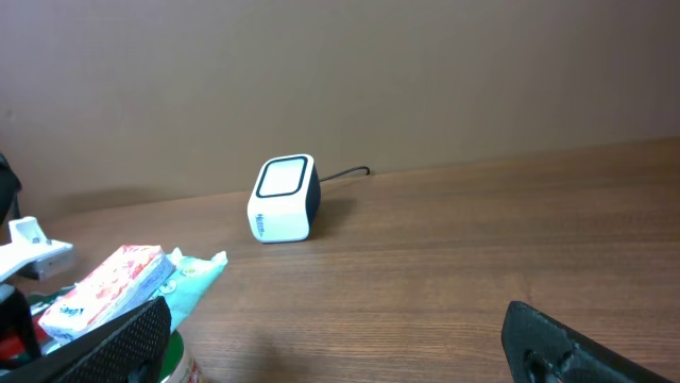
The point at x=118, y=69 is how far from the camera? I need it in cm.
around 63.3 centimetres
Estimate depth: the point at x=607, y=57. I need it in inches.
around 18.8 inches
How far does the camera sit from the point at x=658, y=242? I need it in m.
around 0.337 metres
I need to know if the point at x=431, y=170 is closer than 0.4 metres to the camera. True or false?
false
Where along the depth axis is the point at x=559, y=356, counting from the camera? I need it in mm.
around 71 millimetres
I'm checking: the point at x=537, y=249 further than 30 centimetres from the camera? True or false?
true
